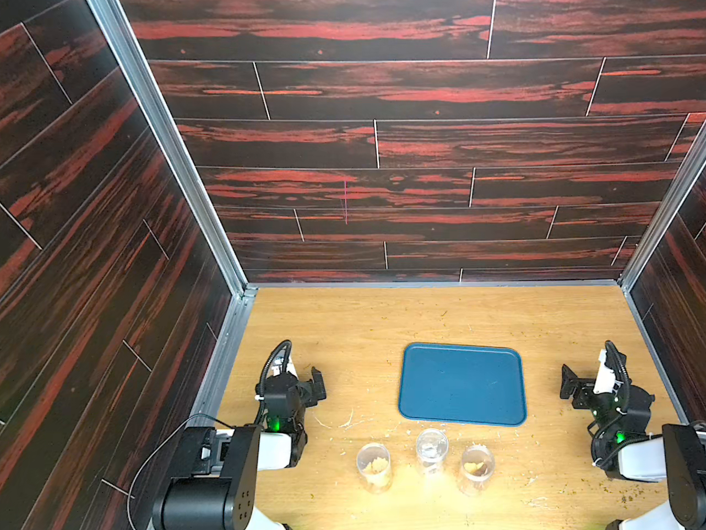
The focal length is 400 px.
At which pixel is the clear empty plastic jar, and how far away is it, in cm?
(432, 443), 86.6 cm
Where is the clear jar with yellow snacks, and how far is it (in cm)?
(373, 459), 81.7 cm
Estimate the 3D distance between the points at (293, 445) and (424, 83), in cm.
73.2
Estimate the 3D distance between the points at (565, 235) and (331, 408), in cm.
77.6
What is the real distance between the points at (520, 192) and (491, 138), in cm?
16.4
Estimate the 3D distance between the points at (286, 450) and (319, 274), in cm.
65.2
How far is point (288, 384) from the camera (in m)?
0.745
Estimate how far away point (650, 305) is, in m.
1.140
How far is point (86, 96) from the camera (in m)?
0.690
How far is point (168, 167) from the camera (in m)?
0.926
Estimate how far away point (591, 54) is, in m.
0.771
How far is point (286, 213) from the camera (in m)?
1.052
